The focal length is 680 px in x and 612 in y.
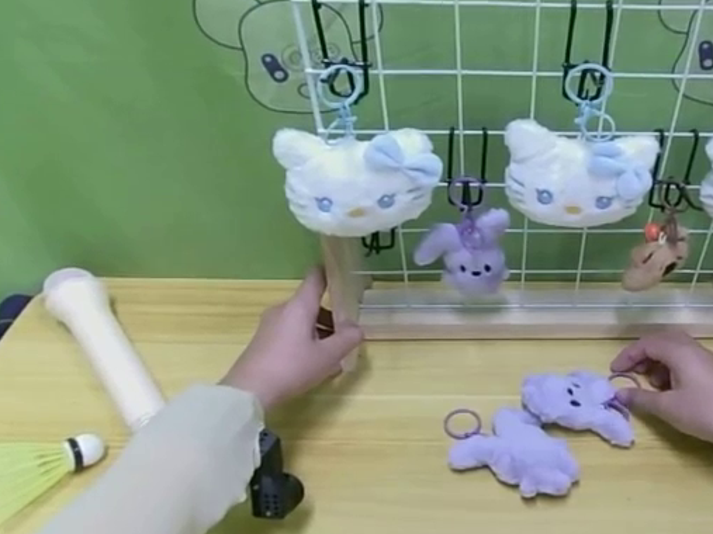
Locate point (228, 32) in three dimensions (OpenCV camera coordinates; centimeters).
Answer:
(-8.5, -17.8, 49.3)

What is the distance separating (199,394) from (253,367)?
65 millimetres

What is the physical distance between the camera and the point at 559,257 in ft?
2.072

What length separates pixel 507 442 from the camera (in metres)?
0.496

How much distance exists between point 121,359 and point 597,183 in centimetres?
41.4

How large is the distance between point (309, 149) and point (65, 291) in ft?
1.003

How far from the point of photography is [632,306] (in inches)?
22.65

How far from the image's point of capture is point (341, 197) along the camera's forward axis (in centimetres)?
47.1

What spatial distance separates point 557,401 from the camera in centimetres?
50.5

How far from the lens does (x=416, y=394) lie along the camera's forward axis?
1.874 ft

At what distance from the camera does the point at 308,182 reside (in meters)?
0.468

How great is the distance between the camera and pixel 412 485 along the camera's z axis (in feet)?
1.673

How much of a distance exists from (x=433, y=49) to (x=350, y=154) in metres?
0.113

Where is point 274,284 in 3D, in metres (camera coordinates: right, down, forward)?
(-0.072, 0.018, 0.662)

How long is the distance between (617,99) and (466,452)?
1.052ft

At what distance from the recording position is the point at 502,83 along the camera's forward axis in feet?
1.611

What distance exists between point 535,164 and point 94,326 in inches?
15.86

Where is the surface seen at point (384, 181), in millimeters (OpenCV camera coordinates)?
(19, -64, 460)
